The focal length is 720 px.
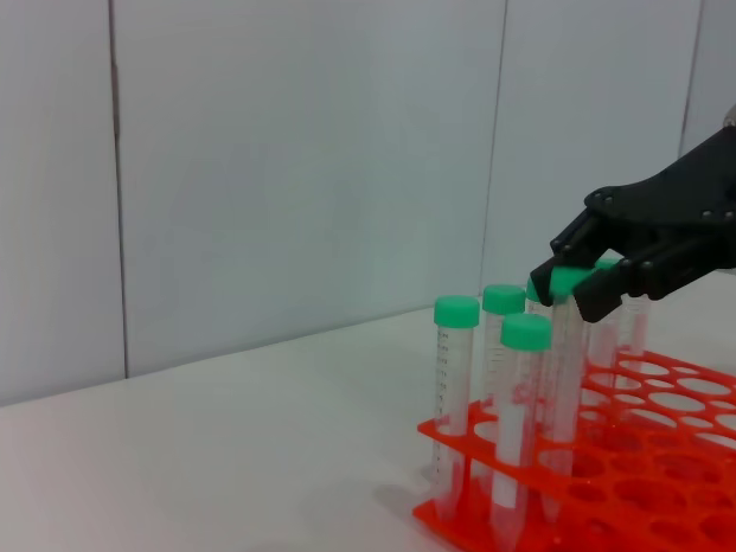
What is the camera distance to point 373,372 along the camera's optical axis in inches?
21.74

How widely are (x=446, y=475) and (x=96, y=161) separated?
309 mm

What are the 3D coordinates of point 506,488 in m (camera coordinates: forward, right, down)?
(0.318, 0.060, 0.093)

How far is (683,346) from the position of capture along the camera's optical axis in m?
0.649

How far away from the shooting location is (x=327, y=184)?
609mm

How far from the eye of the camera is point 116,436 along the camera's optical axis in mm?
435

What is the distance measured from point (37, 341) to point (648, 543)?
39.5cm

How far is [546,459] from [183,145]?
33.4 centimetres

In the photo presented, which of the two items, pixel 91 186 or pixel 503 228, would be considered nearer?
pixel 91 186

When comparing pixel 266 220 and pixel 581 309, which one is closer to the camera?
pixel 581 309

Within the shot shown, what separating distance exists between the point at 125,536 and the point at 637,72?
30.04 inches

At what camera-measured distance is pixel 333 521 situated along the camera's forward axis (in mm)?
359

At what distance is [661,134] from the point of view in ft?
3.041

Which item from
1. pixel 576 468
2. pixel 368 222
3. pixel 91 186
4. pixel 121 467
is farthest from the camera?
pixel 368 222

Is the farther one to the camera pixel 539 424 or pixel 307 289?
pixel 307 289

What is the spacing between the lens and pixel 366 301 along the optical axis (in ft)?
2.206

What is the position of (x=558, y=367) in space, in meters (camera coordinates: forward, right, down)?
(0.338, 0.089, 0.043)

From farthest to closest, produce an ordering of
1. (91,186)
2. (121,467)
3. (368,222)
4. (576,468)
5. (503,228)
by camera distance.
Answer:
(503,228) > (368,222) > (91,186) > (121,467) > (576,468)

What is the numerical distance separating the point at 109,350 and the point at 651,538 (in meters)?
0.386

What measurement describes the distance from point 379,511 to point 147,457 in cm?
13.9

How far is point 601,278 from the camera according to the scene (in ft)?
1.084

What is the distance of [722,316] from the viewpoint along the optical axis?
2.438 feet

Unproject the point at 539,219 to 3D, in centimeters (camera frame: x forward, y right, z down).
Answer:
(81.1, 19.1, -6.3)
